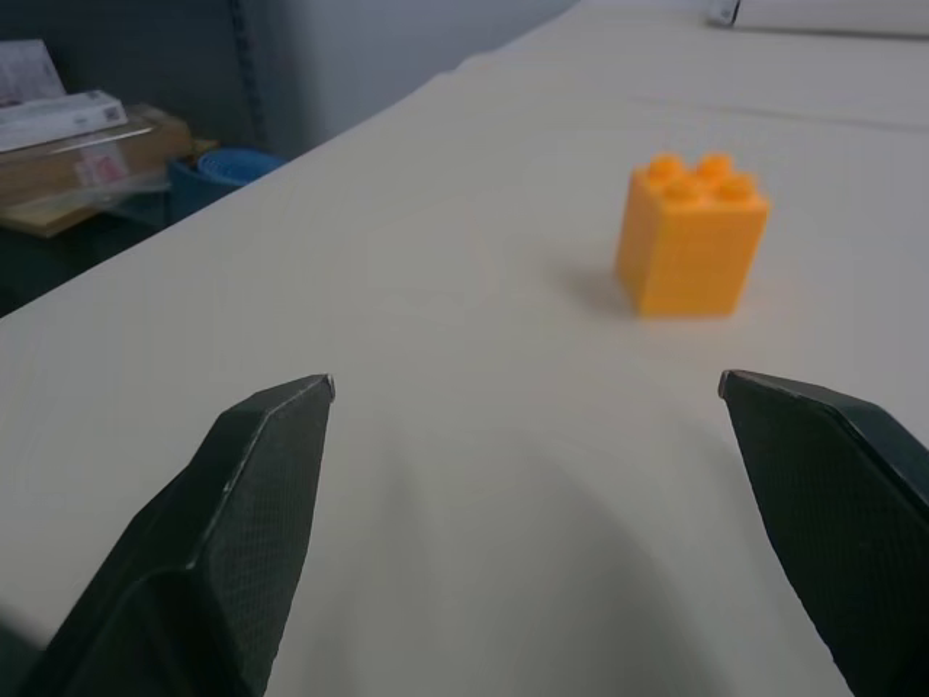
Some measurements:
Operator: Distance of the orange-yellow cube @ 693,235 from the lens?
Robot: 16.9 cm, roughly.
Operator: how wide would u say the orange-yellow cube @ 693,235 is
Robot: 4.3 cm, roughly.
